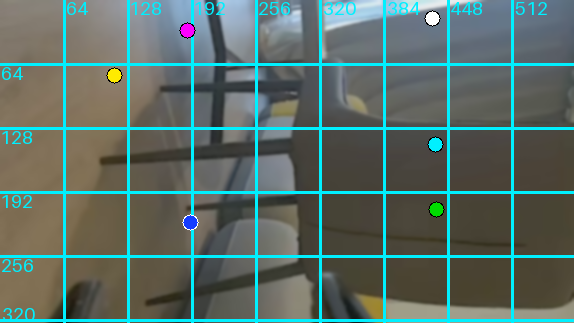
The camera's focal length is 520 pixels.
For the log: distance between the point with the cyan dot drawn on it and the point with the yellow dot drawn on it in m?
0.71

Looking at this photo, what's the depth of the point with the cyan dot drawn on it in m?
1.00

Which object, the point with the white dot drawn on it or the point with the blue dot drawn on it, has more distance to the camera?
point with the white dot drawn on it

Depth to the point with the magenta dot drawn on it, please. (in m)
1.81

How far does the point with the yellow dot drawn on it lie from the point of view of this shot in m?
1.19

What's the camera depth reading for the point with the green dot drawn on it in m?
1.02

